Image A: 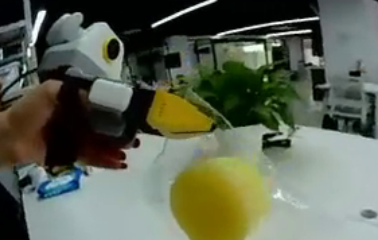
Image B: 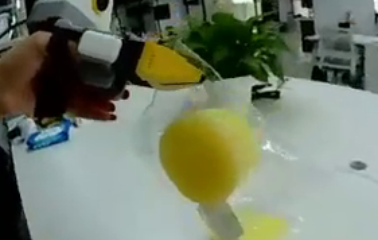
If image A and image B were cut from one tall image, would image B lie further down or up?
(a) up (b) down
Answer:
b
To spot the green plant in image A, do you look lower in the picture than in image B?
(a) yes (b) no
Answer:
a
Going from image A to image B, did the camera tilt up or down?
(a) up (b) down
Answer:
b
